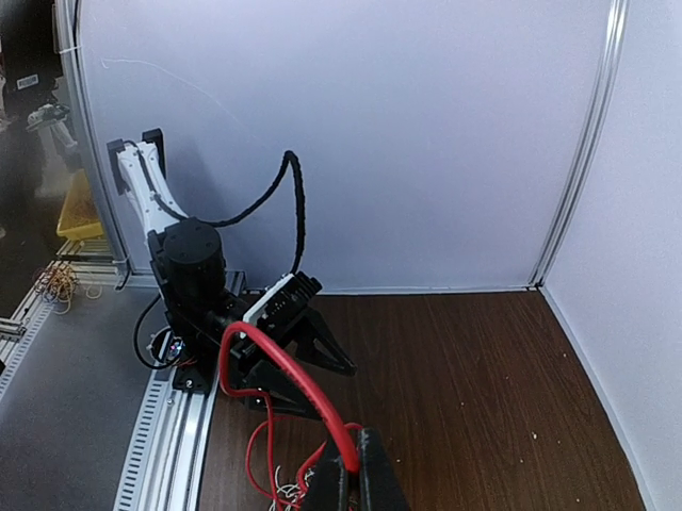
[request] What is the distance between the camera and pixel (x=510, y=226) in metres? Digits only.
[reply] 0.75
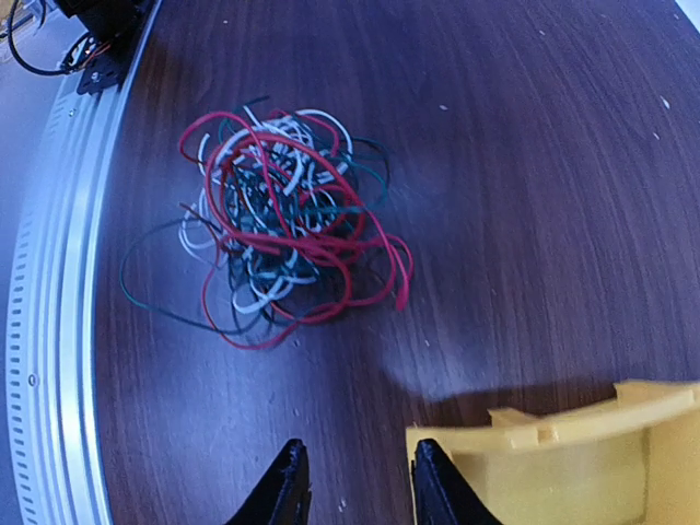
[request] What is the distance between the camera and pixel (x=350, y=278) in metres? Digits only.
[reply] 0.23
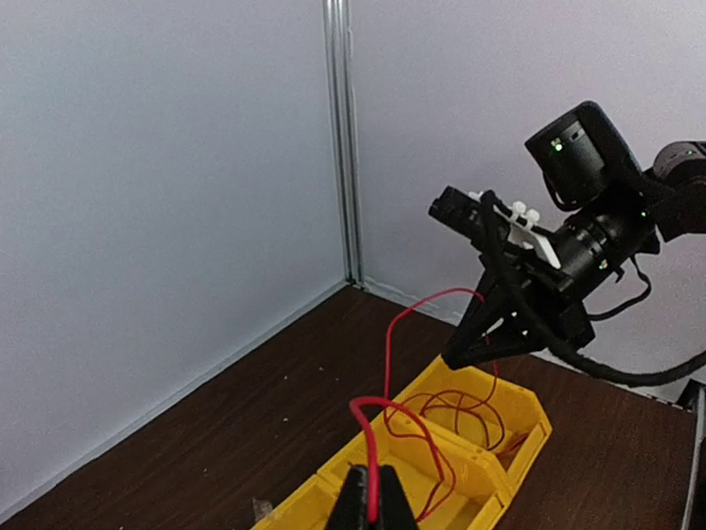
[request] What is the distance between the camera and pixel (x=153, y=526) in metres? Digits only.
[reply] 0.39
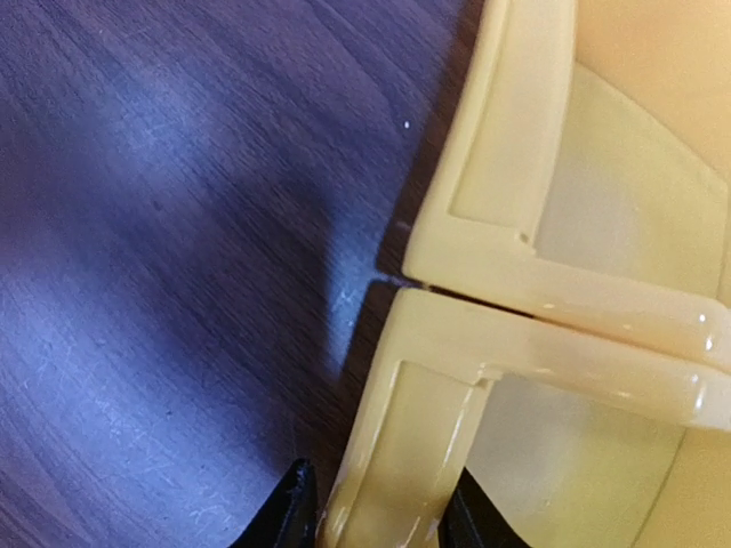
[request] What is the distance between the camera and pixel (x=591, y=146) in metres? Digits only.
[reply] 0.12
